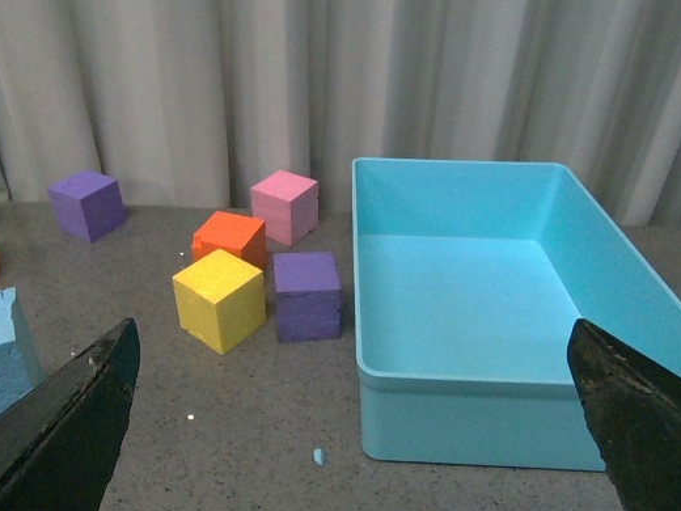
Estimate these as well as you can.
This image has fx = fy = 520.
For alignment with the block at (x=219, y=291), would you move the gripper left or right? Left, I think.
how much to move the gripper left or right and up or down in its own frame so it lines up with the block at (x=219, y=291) Move the gripper 8.0 cm left and 21.6 cm down.
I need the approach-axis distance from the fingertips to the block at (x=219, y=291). It's 28.6 cm.
